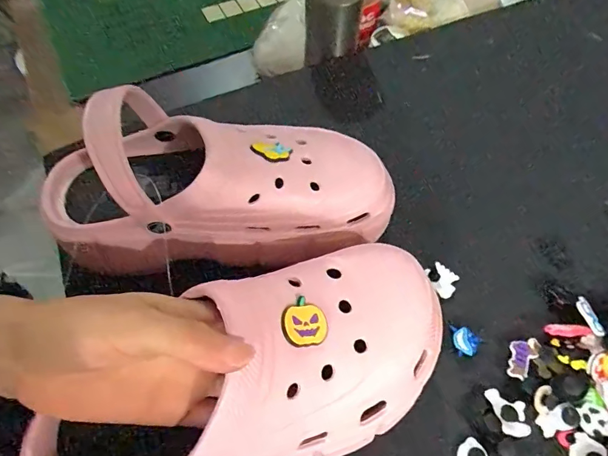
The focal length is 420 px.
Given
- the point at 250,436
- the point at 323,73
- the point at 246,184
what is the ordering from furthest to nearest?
the point at 323,73, the point at 246,184, the point at 250,436

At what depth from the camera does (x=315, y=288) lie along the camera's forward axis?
0.829ft

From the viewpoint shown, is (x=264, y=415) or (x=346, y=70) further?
(x=346, y=70)

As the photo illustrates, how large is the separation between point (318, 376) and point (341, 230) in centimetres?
11.8

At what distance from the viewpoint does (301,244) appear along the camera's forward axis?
320mm

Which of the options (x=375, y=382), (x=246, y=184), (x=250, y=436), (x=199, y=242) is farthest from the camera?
(x=199, y=242)

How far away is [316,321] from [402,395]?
70 mm

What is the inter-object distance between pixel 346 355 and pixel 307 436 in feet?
0.158

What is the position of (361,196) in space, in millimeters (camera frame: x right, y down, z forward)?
(42, -23, 309)

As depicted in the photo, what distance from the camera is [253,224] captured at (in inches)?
11.78

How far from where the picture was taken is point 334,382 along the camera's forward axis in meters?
0.234

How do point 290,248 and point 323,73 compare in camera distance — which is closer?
point 290,248

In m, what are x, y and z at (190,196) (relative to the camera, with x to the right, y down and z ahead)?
(-0.071, -0.020, 0.268)

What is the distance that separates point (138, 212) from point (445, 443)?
26.2 centimetres

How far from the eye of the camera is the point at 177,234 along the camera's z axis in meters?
0.299

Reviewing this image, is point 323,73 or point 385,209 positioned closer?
point 385,209

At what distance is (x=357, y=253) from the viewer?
0.908ft

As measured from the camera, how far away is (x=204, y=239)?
12.05 inches

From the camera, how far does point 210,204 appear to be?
0.277 m

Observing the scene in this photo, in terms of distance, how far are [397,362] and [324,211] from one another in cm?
11.1

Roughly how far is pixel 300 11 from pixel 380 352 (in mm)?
472

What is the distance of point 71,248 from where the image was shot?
1.003 feet

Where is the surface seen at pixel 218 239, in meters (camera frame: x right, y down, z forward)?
(-0.062, 0.009, 0.308)
